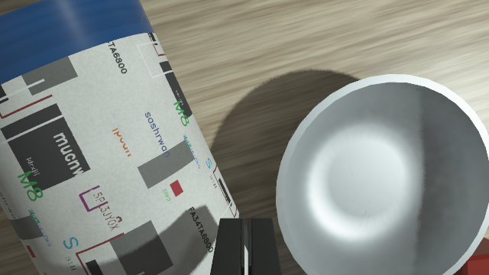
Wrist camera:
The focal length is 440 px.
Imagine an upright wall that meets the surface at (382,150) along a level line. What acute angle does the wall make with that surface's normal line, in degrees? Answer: 0°
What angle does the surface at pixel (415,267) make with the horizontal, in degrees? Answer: 65°
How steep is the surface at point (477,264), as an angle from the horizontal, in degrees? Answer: 0°
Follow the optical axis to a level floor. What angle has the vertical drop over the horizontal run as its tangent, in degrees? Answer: 80°
